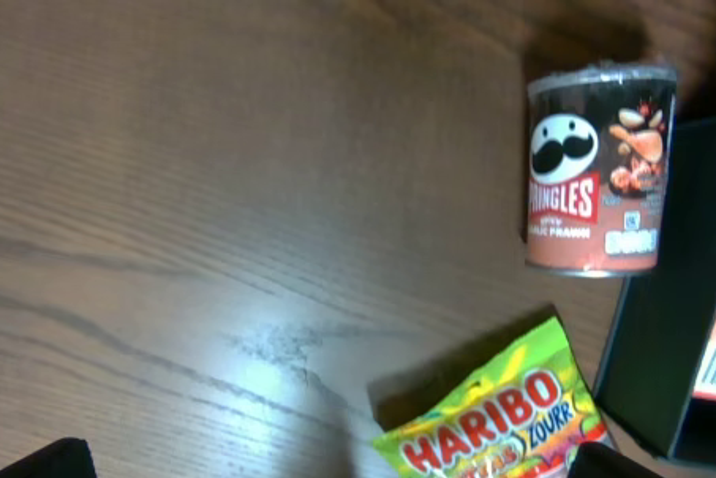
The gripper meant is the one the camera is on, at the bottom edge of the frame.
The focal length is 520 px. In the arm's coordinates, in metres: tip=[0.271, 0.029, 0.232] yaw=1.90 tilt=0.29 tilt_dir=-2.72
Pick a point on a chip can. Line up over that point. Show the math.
Chip can: at (601, 108)
Going straight down, the gripper lands at: (334, 275)
Offset right in the picture ~ 0.128 m
Offset up in the picture ~ 0.095 m
Picture right, in the arm's axes = (cos(yaw), sin(yaw)) = (cos(1.90), sin(1.90)) = (-0.323, 0.946)
Picture up, in the arm's axes = (-sin(yaw), cos(yaw)) = (-0.946, -0.323)
Move = offset right * picture right + offset up * picture up = 0.128 * (-0.323, 0.946) + 0.095 * (-0.946, -0.323) = (-0.131, 0.090) m
New position = tip + move = (0.271, 0.029) + (-0.131, 0.090) = (0.140, 0.119) m
Length of the move = sqrt((-0.131)**2 + 0.090**2) = 0.159 m
Already lined up (within 0.02 m)? 0.159 >= 0.02, so no
